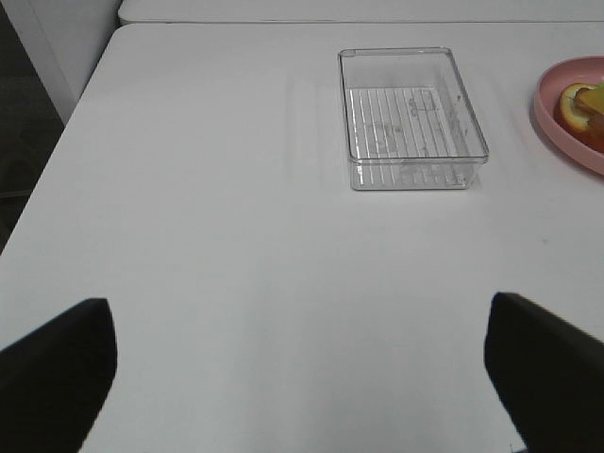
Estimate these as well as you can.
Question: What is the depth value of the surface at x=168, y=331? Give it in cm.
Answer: 37.7cm.

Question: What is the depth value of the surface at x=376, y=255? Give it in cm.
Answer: 42.5cm.

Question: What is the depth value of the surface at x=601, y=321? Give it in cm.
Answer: 38.1cm.

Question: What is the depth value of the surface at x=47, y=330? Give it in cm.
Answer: 9.7cm.

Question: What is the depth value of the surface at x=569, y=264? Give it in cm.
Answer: 41.8cm.

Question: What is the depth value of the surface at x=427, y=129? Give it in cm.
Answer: 53.7cm.

